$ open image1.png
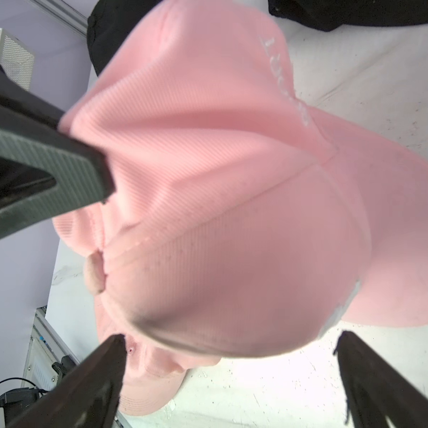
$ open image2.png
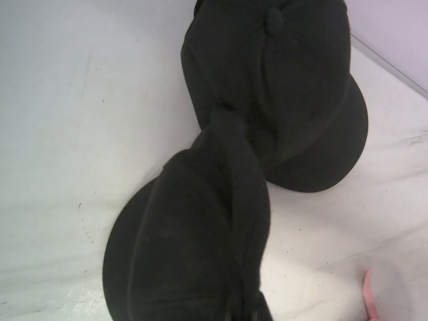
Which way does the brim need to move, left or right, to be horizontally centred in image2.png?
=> left
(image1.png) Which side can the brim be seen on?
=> right
